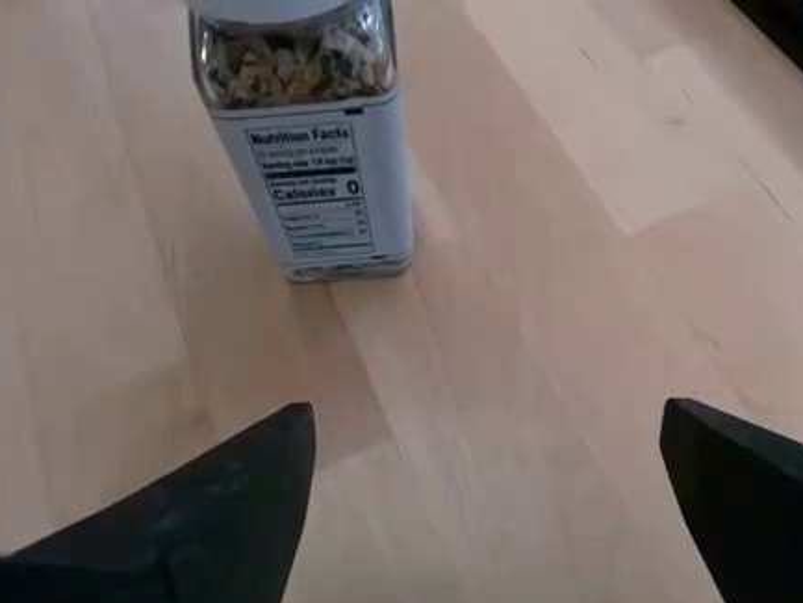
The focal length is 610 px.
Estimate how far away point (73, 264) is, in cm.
20.4
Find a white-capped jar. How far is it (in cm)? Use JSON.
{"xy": [292, 56], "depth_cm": 12.2}
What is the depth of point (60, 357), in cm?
18.9
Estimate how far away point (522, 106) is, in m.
0.23
